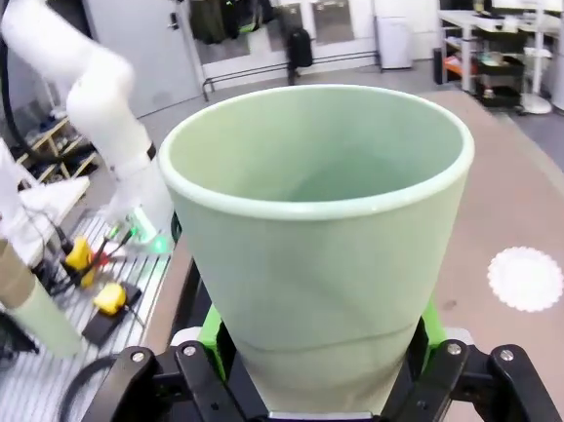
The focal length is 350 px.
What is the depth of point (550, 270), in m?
0.349
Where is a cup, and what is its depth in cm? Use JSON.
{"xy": [318, 248], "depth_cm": 6.4}
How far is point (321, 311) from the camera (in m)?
0.075
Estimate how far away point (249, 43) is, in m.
3.705
